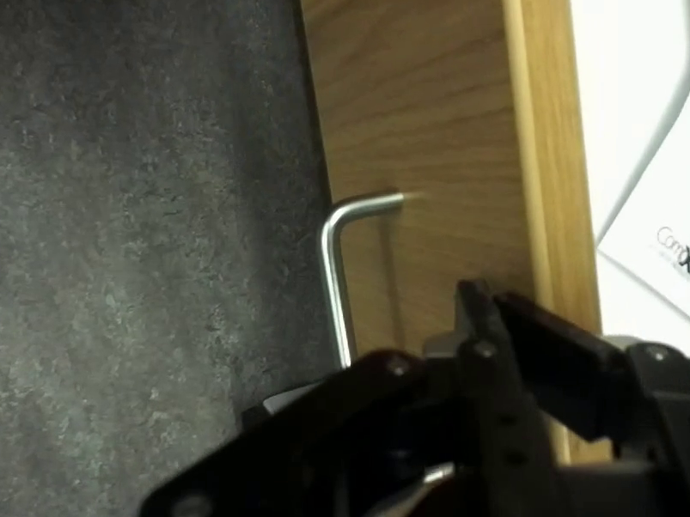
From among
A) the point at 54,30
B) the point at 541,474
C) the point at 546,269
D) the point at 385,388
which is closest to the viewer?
the point at 541,474

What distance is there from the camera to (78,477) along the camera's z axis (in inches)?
37.74

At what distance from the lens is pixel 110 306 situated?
948 millimetres

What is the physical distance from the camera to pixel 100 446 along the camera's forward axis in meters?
0.964

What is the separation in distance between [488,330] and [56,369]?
3.040 feet

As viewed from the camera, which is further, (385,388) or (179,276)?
(179,276)

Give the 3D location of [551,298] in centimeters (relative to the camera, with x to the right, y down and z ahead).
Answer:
(4.6, 0.9, 13.9)

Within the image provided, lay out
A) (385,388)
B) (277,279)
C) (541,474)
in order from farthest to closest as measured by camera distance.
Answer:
(277,279) > (385,388) > (541,474)

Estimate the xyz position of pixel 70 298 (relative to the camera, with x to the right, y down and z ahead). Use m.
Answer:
(-0.395, 0.057, 0.930)

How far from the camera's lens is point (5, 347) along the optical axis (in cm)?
91.1

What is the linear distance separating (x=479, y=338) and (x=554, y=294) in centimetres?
2.2

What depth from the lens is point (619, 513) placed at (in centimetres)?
8.6

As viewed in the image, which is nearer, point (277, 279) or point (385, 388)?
point (385, 388)

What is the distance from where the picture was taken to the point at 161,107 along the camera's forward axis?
0.948m

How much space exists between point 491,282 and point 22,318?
0.907 meters

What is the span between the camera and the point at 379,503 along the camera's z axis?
11.8 centimetres

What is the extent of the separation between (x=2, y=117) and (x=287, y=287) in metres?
0.471

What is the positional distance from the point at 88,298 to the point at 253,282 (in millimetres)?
239

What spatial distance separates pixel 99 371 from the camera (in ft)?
3.124

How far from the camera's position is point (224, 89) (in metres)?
0.975

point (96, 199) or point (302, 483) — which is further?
point (96, 199)

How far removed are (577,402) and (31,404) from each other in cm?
97.3

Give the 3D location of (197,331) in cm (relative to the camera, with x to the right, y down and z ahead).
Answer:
(-22.8, 11.3, 99.1)
